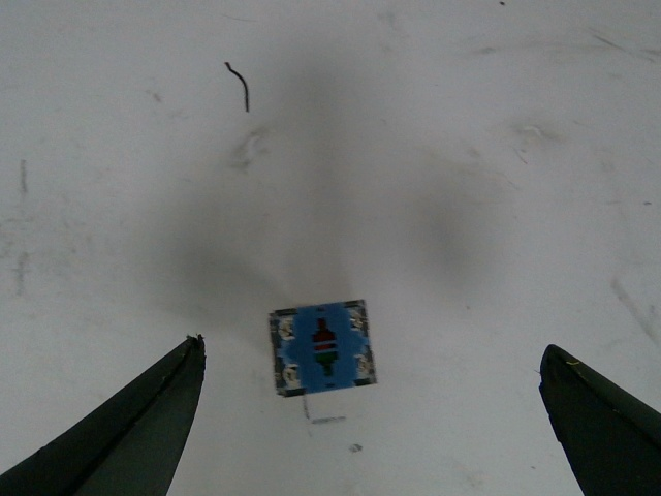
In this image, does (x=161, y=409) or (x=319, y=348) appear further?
(x=319, y=348)

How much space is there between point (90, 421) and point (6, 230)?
0.623 ft

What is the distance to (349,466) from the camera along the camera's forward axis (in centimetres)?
20.0

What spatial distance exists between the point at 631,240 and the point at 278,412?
22.6 cm

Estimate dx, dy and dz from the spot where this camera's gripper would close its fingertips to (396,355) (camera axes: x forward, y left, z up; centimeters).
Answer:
(11.2, -2.5, -3.2)

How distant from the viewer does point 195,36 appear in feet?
0.801

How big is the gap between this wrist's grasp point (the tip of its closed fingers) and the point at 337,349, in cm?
4.0

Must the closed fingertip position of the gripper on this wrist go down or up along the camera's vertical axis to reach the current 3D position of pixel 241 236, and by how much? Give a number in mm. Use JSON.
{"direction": "up", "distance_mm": 31}

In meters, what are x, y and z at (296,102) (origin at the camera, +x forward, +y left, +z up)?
(0.241, 0.020, 0.088)

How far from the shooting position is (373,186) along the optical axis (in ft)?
0.767

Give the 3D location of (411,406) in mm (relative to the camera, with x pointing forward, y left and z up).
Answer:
(209, -41, -78)

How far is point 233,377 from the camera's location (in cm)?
20.4

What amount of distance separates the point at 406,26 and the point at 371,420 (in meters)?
0.236

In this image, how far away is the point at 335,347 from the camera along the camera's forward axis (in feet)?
0.459

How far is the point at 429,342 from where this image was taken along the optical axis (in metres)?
0.217

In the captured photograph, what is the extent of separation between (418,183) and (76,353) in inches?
7.86

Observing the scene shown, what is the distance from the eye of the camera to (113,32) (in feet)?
0.787

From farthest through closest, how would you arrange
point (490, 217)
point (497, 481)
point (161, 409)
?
1. point (490, 217)
2. point (497, 481)
3. point (161, 409)

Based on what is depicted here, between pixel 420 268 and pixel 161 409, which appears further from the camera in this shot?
pixel 420 268

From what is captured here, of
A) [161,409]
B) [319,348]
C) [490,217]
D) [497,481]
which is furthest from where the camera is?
[490,217]

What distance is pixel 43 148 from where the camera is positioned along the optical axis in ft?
0.723

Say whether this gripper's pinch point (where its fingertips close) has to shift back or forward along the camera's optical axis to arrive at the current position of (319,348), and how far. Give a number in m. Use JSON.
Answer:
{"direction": "forward", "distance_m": 0.038}

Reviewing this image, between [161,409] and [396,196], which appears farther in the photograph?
[396,196]

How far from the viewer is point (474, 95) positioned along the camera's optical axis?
254mm

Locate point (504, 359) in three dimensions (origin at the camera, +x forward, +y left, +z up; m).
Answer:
(0.219, -0.093, -0.056)

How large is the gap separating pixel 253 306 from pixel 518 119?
0.195 metres

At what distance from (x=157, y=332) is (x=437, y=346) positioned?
143 millimetres
